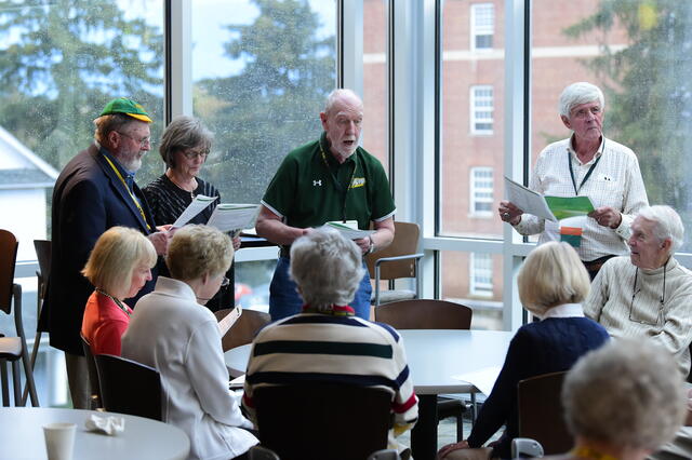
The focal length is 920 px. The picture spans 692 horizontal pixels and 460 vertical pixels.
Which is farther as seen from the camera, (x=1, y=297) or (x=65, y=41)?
(x=65, y=41)

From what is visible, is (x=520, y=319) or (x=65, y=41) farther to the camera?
(x=520, y=319)

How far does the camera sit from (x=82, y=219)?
3.77 m

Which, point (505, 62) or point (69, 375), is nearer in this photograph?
point (69, 375)

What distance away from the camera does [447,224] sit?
284 inches

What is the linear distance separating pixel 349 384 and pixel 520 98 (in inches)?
177

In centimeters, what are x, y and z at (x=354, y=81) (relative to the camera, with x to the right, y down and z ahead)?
(6, -111, 686)

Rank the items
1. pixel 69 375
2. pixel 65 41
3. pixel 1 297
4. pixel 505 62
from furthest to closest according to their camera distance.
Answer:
pixel 505 62
pixel 65 41
pixel 1 297
pixel 69 375

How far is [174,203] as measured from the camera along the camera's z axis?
4.65 metres

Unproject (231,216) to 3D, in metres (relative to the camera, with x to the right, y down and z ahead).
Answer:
(-0.51, -0.06, 4.09)

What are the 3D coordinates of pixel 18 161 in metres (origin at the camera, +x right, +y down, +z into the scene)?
(-1.93, -0.40, 5.40)

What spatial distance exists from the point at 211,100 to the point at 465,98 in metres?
1.98

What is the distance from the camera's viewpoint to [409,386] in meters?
2.61

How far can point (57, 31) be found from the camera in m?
5.49

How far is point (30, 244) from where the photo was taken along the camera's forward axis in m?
5.45

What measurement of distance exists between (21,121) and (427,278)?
3.34 metres

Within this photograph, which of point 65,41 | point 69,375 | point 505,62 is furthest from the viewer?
point 505,62

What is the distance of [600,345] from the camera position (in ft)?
9.25

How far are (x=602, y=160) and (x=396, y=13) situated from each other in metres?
3.05

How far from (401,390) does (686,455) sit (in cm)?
106

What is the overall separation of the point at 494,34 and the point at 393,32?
2.73 ft

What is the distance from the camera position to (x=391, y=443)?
8.64 feet

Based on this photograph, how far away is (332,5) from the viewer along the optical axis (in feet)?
22.9
